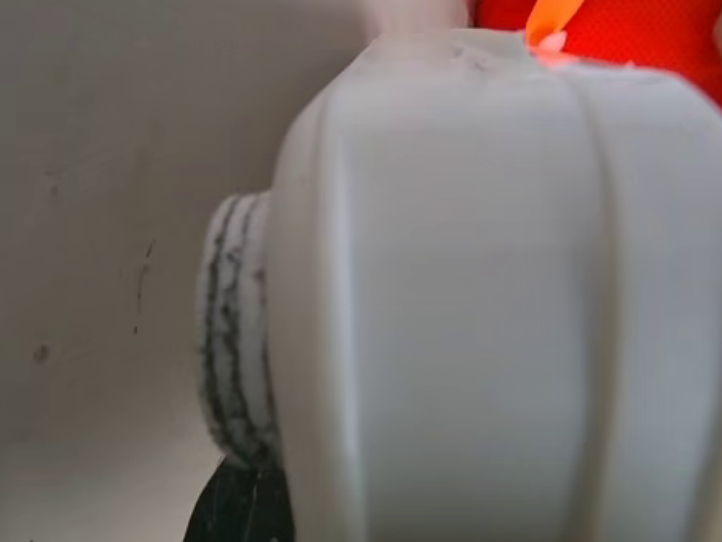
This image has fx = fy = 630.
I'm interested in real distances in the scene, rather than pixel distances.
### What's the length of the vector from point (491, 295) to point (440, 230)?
~0.7 centimetres

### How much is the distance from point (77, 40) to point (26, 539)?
~7.0 centimetres

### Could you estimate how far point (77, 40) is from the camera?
~9.1 centimetres

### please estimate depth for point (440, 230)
~5.1 centimetres

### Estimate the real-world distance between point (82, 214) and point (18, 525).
~4.4 centimetres

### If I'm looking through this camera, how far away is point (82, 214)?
~9.3 centimetres

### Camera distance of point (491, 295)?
~4.9 centimetres

